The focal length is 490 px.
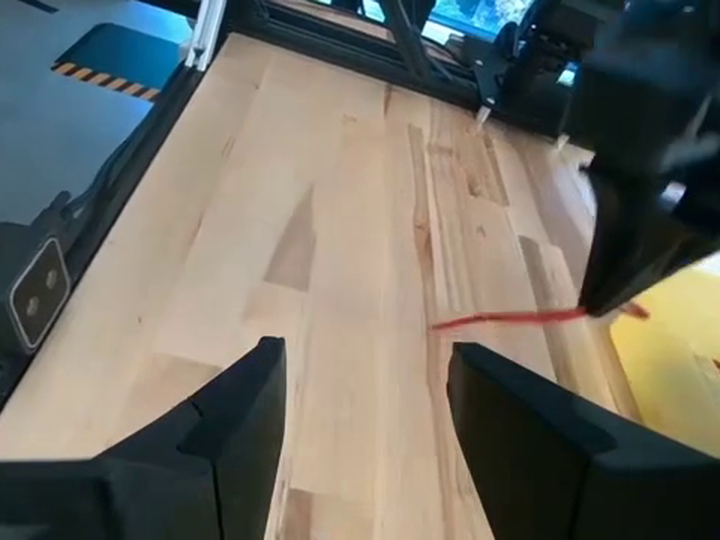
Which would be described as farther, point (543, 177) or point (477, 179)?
point (543, 177)

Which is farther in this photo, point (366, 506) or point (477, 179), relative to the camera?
point (477, 179)

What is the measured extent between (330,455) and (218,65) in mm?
407

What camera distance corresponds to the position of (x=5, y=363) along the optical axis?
221 mm

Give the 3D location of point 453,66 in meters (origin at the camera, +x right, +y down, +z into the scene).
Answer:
(0.115, -0.252, 0.612)

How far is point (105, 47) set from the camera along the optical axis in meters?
1.98

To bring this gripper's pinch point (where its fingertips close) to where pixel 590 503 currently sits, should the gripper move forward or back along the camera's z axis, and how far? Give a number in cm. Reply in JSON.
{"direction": "back", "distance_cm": 5.0}

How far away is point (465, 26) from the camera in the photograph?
2.189 feet

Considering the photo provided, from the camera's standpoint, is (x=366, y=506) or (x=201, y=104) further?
(x=201, y=104)

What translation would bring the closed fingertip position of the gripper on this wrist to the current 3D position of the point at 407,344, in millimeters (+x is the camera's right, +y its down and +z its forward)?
(27, 30, 212)

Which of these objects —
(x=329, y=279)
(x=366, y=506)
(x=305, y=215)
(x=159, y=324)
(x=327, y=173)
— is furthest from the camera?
(x=327, y=173)

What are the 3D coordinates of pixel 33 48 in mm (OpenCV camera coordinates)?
(-1276, -866, 1805)

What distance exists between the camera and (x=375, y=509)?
242 mm

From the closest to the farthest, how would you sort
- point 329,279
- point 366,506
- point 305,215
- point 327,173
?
point 366,506
point 329,279
point 305,215
point 327,173

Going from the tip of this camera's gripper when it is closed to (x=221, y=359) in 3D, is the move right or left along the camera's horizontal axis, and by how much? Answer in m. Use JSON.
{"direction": "left", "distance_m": 0.081}

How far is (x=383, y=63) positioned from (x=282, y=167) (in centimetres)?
24.9

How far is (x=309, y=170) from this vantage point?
16.37 inches

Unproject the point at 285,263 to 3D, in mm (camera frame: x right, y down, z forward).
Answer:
(-52, -5, 334)

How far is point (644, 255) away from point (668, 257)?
0.01 m

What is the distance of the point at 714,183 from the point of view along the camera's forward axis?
0.22m

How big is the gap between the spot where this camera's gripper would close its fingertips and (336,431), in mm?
169

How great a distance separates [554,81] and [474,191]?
0.23 meters

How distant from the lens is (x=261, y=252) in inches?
13.10

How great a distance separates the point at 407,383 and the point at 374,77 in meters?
0.41

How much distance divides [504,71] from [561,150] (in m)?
0.12

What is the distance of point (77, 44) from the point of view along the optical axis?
192.8 centimetres

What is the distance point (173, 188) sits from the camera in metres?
0.34
